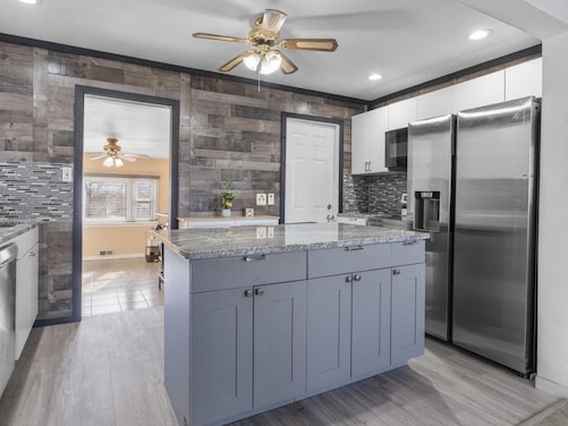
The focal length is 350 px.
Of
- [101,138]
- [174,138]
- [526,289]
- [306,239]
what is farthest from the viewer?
[101,138]

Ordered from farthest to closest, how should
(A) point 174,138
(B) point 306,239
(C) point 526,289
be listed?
(A) point 174,138, (C) point 526,289, (B) point 306,239

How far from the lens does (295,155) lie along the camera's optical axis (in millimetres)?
4349

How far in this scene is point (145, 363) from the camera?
2427 mm

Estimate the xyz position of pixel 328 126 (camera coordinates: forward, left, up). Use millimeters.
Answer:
(4568, -573, 1139)

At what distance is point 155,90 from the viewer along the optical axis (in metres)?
3.43

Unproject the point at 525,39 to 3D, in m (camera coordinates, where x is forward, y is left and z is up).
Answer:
(2.92, -1.98, 1.44)

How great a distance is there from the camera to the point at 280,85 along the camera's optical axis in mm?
4125

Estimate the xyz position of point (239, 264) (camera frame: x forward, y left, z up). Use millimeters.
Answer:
(1643, 211, -242)

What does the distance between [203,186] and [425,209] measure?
87.3 inches

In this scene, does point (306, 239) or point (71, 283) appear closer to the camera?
point (306, 239)

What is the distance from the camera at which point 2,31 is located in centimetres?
276

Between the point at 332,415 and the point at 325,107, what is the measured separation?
11.7 feet

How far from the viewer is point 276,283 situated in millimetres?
1757

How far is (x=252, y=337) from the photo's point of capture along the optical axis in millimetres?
1701

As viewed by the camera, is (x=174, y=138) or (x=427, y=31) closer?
(x=427, y=31)

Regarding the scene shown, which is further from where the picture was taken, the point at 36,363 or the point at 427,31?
the point at 427,31

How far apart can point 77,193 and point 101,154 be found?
14.3 ft

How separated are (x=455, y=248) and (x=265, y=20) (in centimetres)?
217

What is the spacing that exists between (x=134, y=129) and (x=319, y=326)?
4.52m

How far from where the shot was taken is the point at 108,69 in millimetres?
3225

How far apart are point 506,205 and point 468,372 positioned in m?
1.15

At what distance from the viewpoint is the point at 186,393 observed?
161cm
